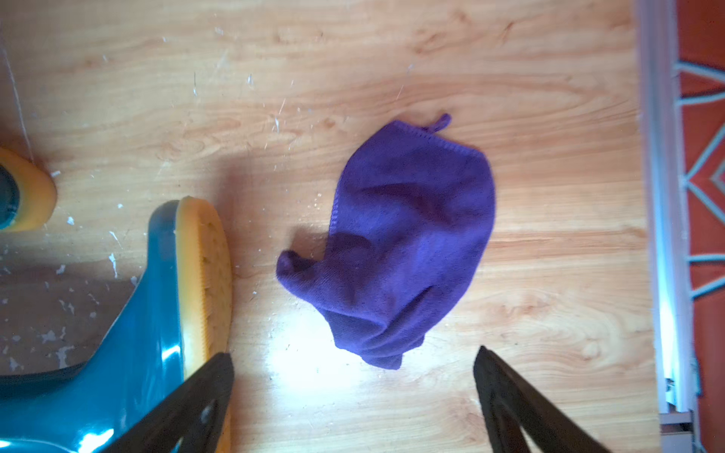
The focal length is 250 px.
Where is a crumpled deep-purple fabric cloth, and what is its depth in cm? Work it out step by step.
Location: (407, 244)
Edges: (331, 331), (465, 145)
Size in pixels = sqrt((465 - 331)^2 + (331 - 145)^2) = 229 px
True size ≈ 18.0 cm
Depth = focal length * true size / size in pixels = 250 * 18.0 / 229 = 19.7 cm
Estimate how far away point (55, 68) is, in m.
0.234
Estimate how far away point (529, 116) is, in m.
0.217
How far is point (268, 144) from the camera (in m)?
0.228
